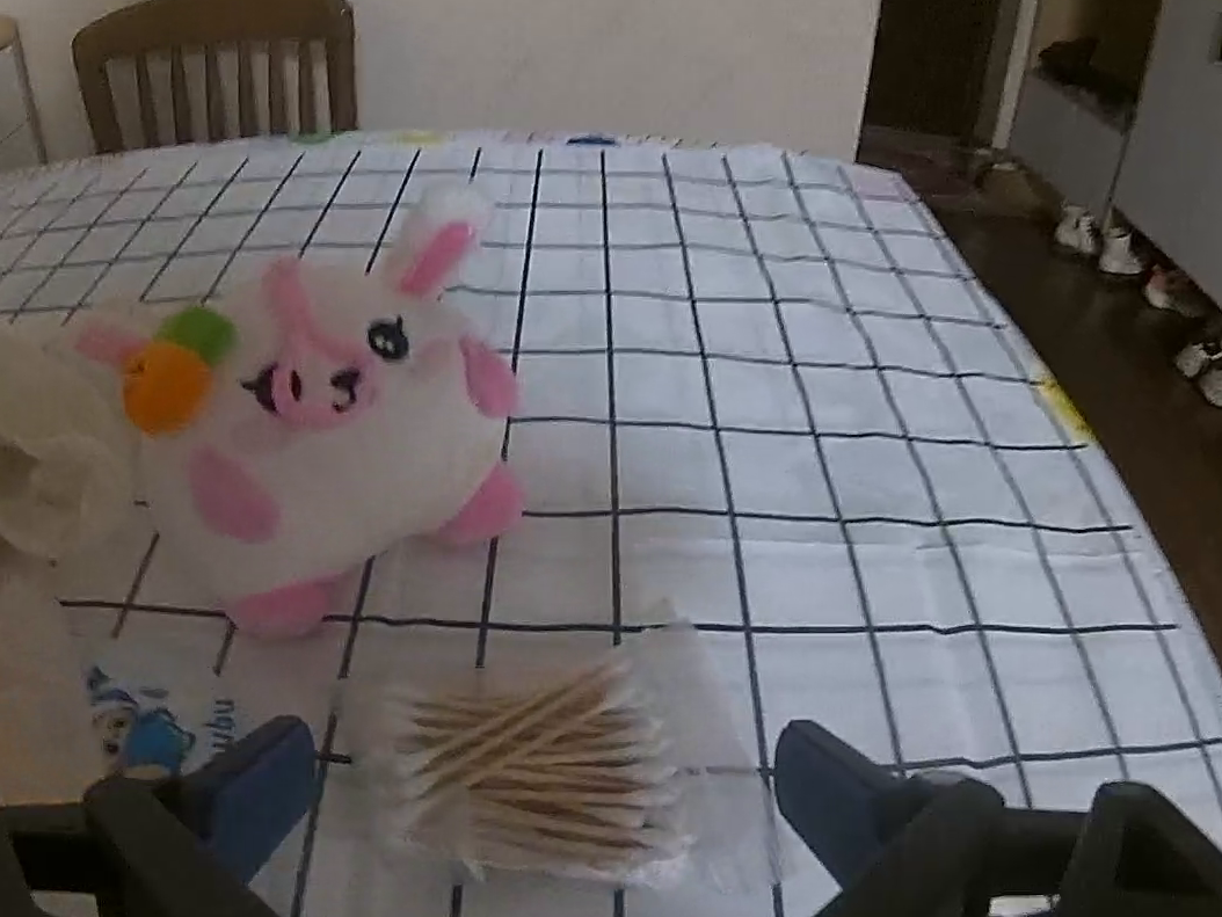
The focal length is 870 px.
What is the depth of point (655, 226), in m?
0.429
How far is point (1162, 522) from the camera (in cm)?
134.6
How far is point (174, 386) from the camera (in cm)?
19.8
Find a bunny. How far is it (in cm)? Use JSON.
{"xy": [320, 416], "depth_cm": 20.4}
